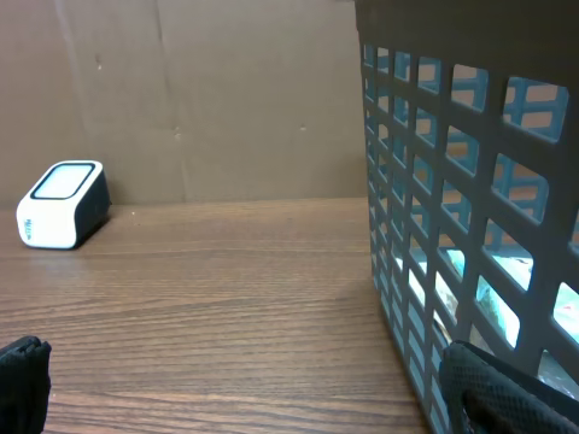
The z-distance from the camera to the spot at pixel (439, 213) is 18.3 centimetres.
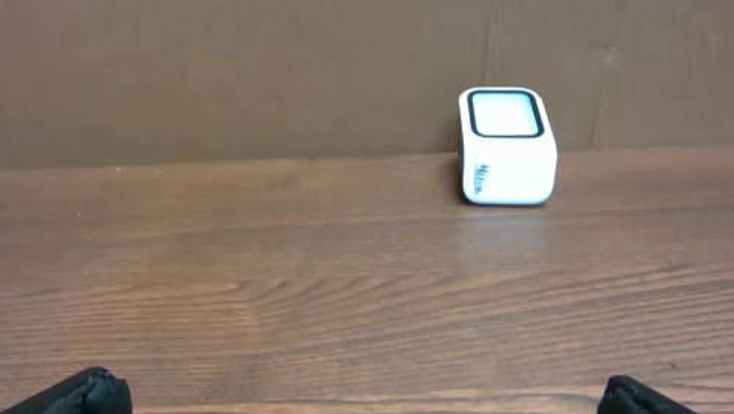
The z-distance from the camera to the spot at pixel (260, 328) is 34.9 centimetres.
